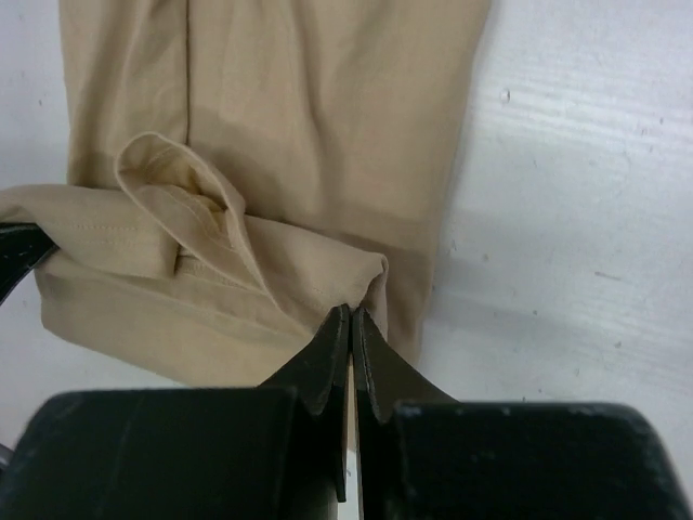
Camera-wise, the point at (x=200, y=92) or the point at (x=575, y=29), which is closer?
Answer: point at (x=575, y=29)
How distant is the point at (x=486, y=213) from the point at (x=447, y=287)? Give it in millimetres.
Answer: 37
What's the camera's distance to the point at (x=493, y=48)? Give it in millimetres.
Answer: 165
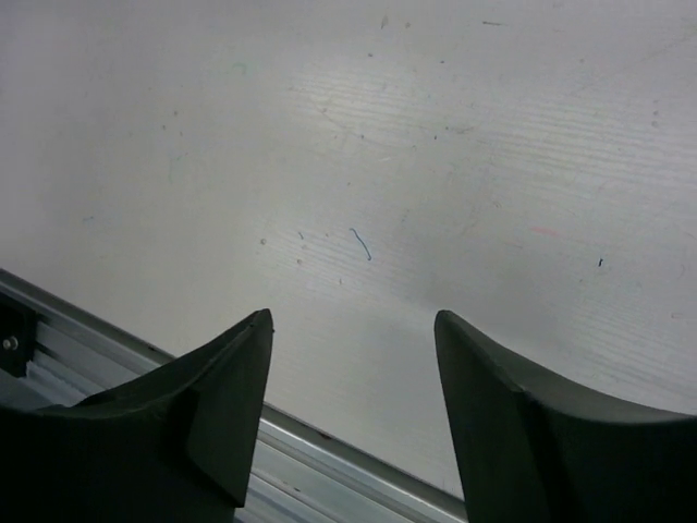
Camera-wise, the point at (x=510, y=53) or the point at (x=316, y=128), which is closer?
Answer: point at (x=510, y=53)
How distant is the point at (x=316, y=128) from the point at (x=455, y=49)? Give it in millimetres.
Answer: 96
What's the camera's distance to the point at (x=301, y=242)? Give it in millimetres.
Answer: 291
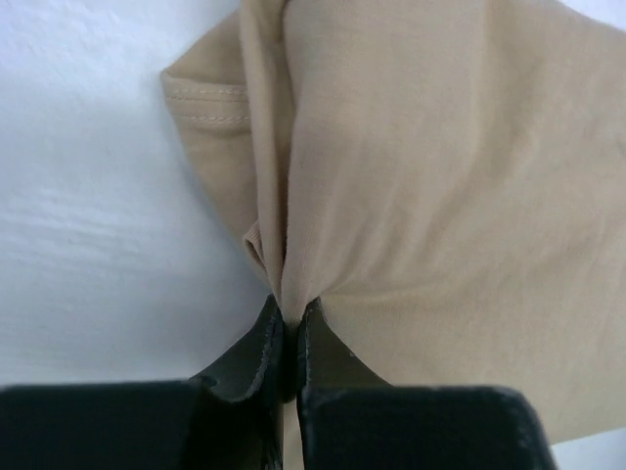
Camera-wise, the point at (x=311, y=187) or the point at (x=148, y=377), which is closer?
Answer: point at (x=311, y=187)
How distant is the point at (x=144, y=162) from the point at (x=237, y=293)? Give it in millimetres.
Answer: 60
What's the camera's distance to the point at (x=295, y=278)? Give it in millimetres.
Answer: 126
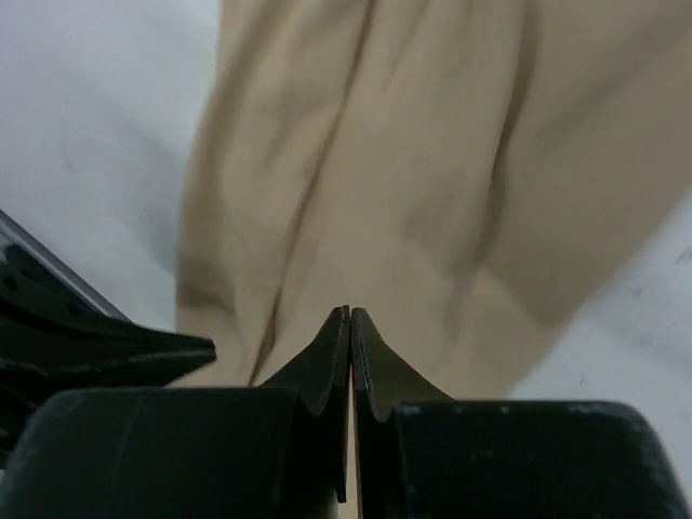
Camera-wise, the point at (x=100, y=244) or the point at (x=182, y=140), which is closer?
Answer: point at (x=182, y=140)
How distant is the point at (x=82, y=269) from the point at (x=74, y=196)? Give it in millimetres.
Answer: 76
What's the camera's distance to the point at (x=524, y=382)? Give it in millimetres.
Answer: 198
